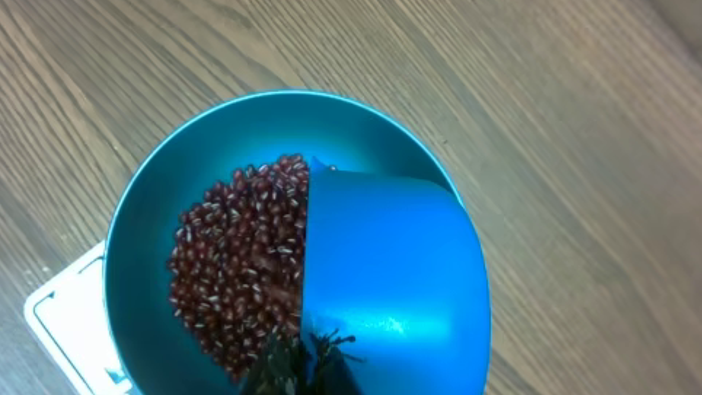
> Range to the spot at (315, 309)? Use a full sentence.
In this image, the depth of the spot at (315, 309) is roughly 0.10 metres.
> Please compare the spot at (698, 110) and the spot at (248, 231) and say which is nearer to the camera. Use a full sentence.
Looking at the spot at (698, 110) and the spot at (248, 231), what sits nearer the lens is the spot at (248, 231).
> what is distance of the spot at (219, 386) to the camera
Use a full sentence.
The distance between the lens and the spot at (219, 386) is 0.24 metres.
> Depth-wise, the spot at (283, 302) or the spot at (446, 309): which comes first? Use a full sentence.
Between the spot at (283, 302) and the spot at (446, 309), the one more in the foreground is the spot at (446, 309).
